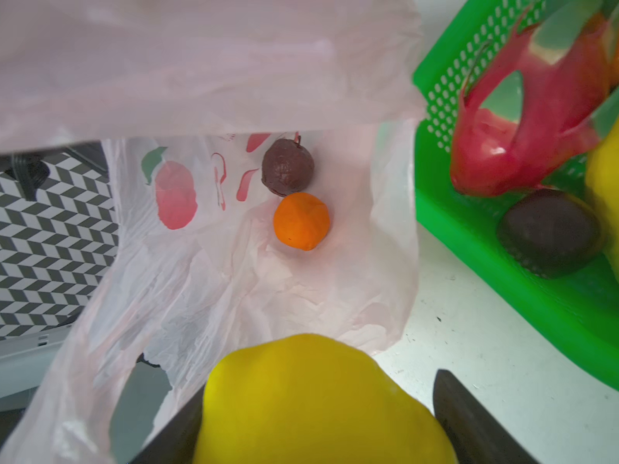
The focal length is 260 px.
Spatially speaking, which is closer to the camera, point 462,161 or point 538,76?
point 538,76

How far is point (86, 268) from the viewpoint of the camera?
23.23 inches

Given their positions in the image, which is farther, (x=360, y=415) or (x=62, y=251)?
(x=62, y=251)

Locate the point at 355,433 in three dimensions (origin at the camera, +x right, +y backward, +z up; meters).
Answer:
(0.012, -0.067, -0.051)

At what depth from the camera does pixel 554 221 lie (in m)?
0.175

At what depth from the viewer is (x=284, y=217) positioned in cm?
33.7

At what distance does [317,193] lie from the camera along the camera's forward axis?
1.247 feet

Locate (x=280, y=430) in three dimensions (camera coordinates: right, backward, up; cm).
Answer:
(-0.7, -6.6, -4.9)

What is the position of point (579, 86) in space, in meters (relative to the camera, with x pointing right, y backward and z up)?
(0.172, -0.162, 0.087)

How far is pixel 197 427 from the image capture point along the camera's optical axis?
0.233ft

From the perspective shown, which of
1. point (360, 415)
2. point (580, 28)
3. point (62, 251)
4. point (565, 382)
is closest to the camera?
point (360, 415)

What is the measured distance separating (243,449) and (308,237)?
0.275m

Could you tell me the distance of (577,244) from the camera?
0.549 ft

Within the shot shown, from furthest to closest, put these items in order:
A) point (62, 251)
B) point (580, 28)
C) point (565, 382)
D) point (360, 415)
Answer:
point (62, 251) > point (565, 382) > point (580, 28) > point (360, 415)

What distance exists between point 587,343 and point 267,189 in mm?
352

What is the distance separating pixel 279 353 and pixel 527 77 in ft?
0.713

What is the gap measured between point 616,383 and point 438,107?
21.3 centimetres

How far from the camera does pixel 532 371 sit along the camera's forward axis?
0.205 metres

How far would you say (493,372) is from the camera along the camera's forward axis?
219 mm

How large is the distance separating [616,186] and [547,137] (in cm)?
6.5

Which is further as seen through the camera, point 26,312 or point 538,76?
point 26,312

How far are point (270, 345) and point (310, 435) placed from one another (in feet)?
0.097

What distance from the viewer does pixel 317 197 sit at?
37.8 cm
